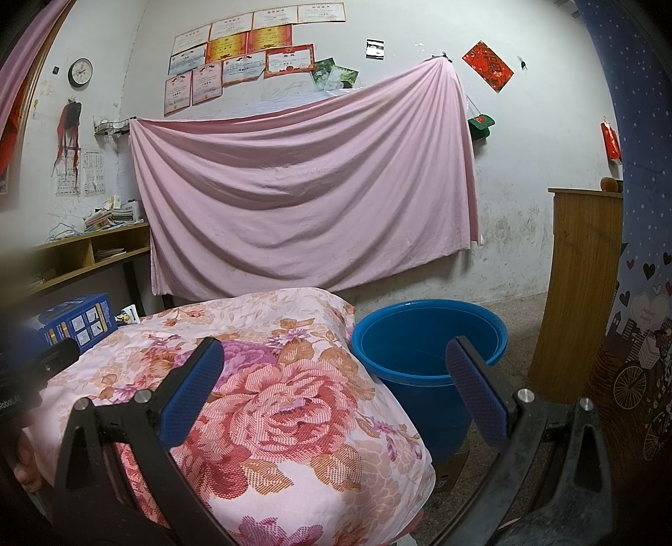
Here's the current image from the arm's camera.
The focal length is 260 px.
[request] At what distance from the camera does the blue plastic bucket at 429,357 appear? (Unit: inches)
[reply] 20.0 in
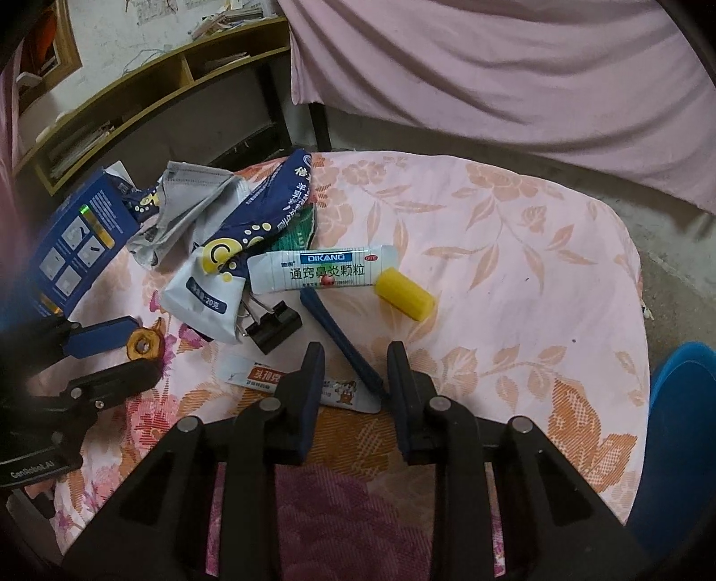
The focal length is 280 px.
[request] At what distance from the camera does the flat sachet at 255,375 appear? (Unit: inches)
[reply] 4.4 in
